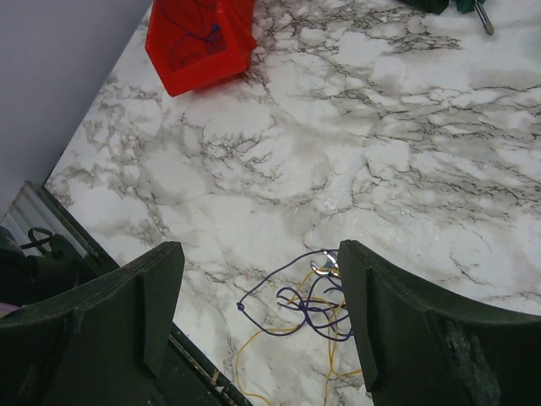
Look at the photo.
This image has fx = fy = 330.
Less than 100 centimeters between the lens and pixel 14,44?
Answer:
Yes
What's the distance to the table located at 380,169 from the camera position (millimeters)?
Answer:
304 millimeters
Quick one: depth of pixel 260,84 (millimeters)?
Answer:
410 millimeters
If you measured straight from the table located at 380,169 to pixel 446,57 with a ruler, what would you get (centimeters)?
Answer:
12.2 centimeters
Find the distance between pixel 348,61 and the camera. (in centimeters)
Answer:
35.7 centimeters
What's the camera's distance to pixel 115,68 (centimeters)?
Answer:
59.8 centimeters
